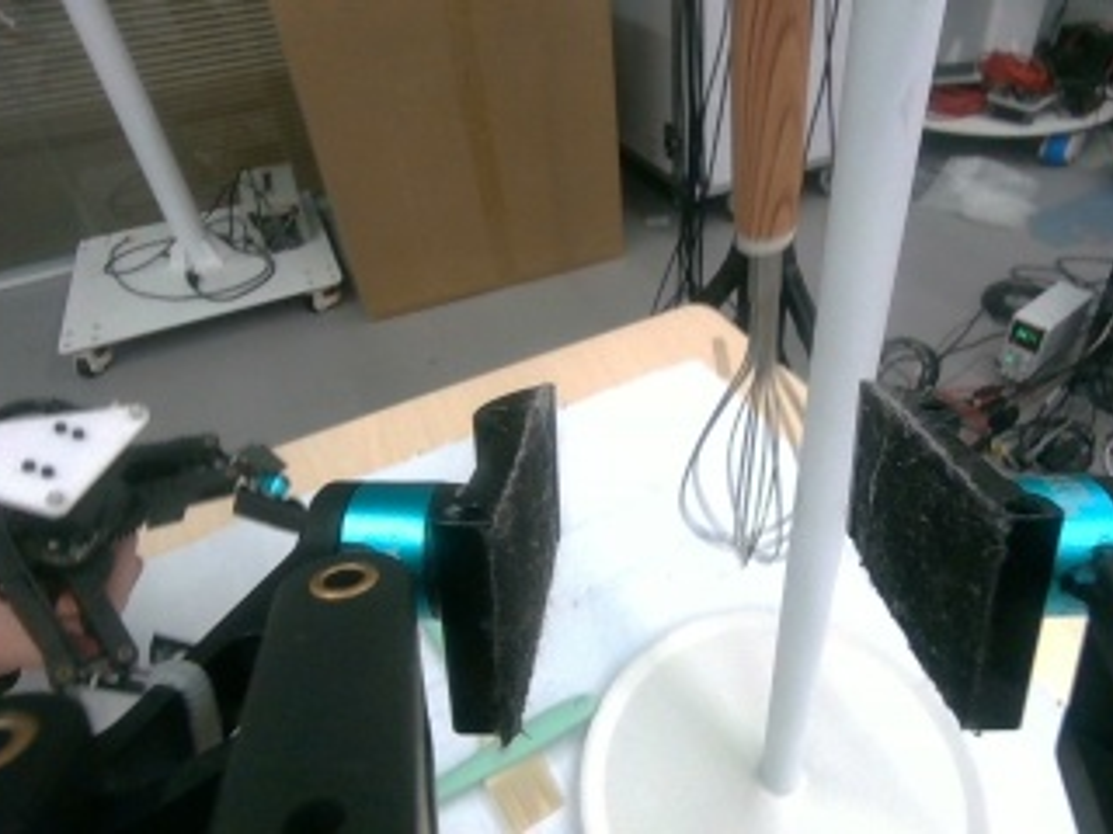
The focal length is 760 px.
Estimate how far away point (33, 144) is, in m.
2.080
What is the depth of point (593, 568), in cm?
51.3
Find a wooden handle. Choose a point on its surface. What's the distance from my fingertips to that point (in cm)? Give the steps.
Where the fingertips would meet: pixel (690, 459), depth ≈ 11.2 cm
Wooden handle: pixel (766, 126), depth ≈ 19.6 cm
Ahead = object depth - fingertip depth = 19.6 - 11.2 = 8.4 cm
Right of the fingertips ≈ 2.7 cm
Down from the fingertips ≈ -8.2 cm
Straight-line distance = sqrt(ahead^2 + right^2 + down^2) = sqrt(8.4^2 + 2.7^2 + (-8.2)^2) = 12.0 cm
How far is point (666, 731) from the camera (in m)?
0.411
